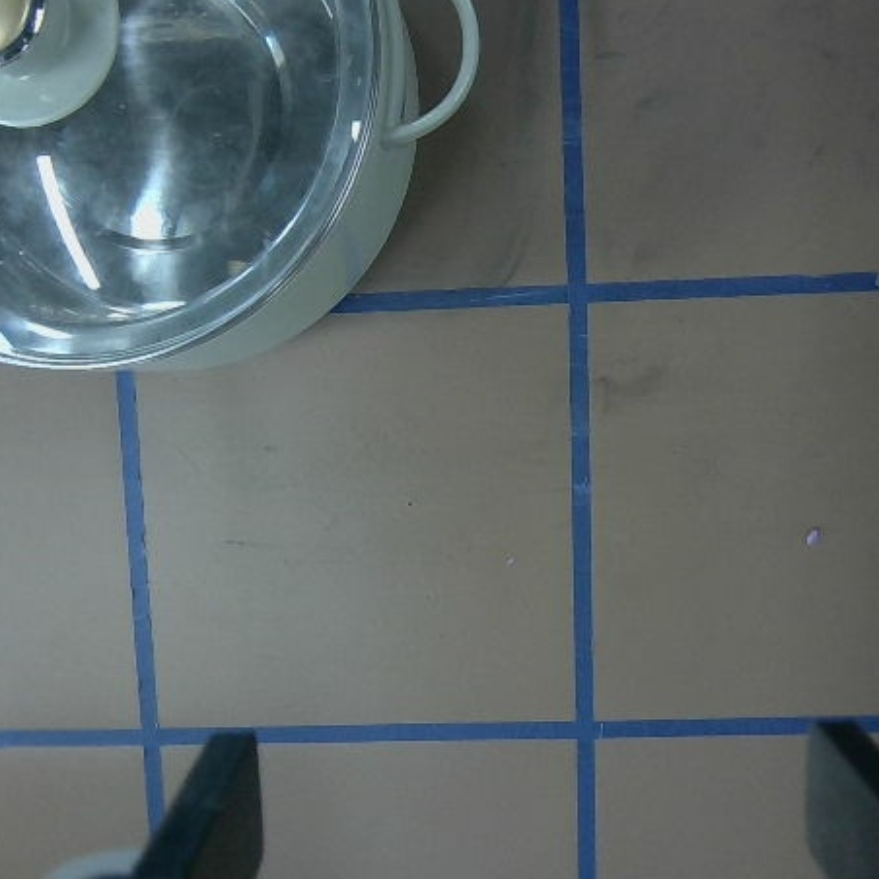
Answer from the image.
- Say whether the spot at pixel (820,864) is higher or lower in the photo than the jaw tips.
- Lower.
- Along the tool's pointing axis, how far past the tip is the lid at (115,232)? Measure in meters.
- 0.219 meters.
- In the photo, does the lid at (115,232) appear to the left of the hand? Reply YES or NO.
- YES.
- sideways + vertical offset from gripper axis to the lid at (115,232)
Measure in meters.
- 0.153 meters to the left, then 0.112 meters up.
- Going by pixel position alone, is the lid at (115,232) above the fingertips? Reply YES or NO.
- YES.
